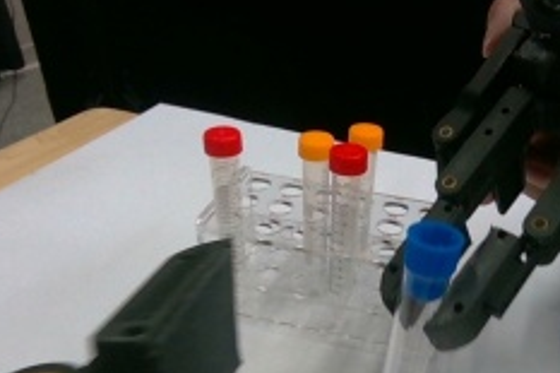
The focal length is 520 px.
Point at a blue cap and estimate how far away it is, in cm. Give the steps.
Pixel: (436, 239)
Opposite edges: (417, 297), (442, 222)
Size in pixels = sqrt((442 - 417)^2 + (297 - 222)^2) = 79 px
Physical size ≈ 2.4 cm
Depth = focal length * physical size / size in pixels = 520 * 2.4 / 79 = 15.8 cm
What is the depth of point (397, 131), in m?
1.108
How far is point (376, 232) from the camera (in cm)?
32.9
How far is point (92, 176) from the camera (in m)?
0.484
